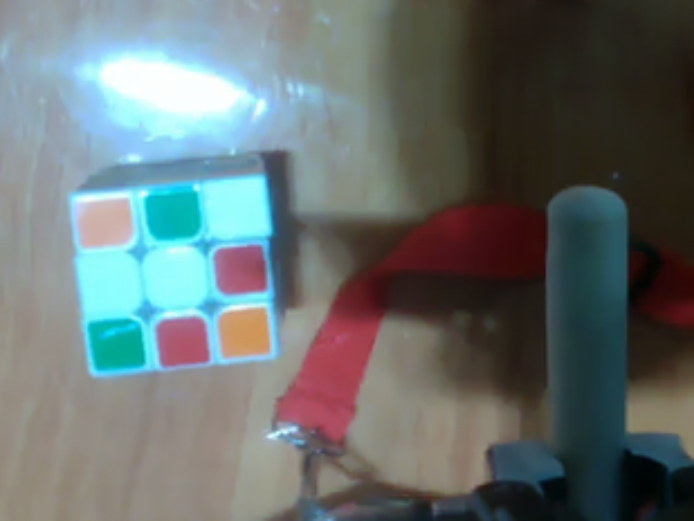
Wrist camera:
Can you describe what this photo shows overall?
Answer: A scrambled puzzle cube sits on a light brown wooden surface, with a bright glare just above it. A red strap with a metal clip curves across the middle and right. A pale, round-ended rod stands out at the lower right, with dark parts around its base.
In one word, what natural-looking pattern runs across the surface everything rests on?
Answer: Woodgrain
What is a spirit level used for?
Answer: It is used to check whether a surface is perfectly horizontal or vertical.
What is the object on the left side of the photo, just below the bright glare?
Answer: It is a 3x3 puzzle cube, like a Rubik's cube.
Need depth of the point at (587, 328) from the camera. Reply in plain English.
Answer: 0.163 metres.
